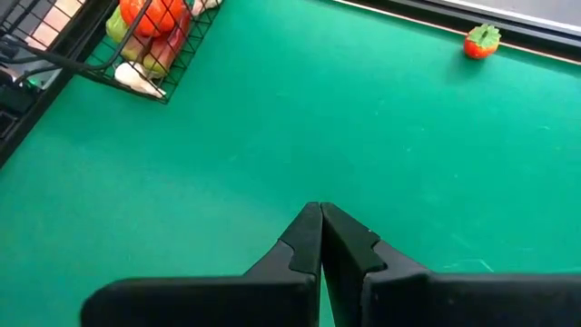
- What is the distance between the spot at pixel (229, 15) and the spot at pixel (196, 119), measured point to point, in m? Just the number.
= 0.181
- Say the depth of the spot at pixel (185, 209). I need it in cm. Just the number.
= 37.3
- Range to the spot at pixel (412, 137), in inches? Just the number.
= 13.1
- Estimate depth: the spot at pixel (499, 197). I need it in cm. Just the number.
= 29.4
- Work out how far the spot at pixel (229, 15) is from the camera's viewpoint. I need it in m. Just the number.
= 0.463
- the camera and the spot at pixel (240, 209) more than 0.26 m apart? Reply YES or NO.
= YES
